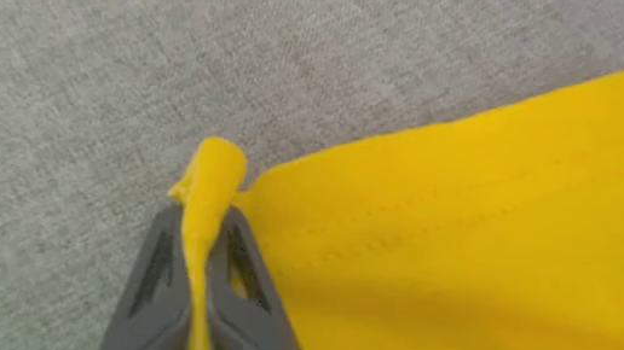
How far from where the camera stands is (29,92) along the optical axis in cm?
11.4

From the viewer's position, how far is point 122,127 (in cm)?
11.5

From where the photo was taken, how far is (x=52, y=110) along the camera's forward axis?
11.3 cm

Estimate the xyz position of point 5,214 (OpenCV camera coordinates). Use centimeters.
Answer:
(-5.7, 0.8, 10.5)

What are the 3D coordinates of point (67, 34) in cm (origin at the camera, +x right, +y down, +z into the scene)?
(-5.2, -3.0, 12.0)

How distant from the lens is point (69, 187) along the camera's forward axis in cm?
10.9

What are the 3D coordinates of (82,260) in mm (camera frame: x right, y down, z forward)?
(-41, 16, 105)

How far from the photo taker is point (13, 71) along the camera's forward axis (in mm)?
115

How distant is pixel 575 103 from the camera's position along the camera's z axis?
13.9 centimetres

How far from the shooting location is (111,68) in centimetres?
11.9

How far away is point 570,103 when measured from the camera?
139 mm

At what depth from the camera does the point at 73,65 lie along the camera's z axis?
118mm
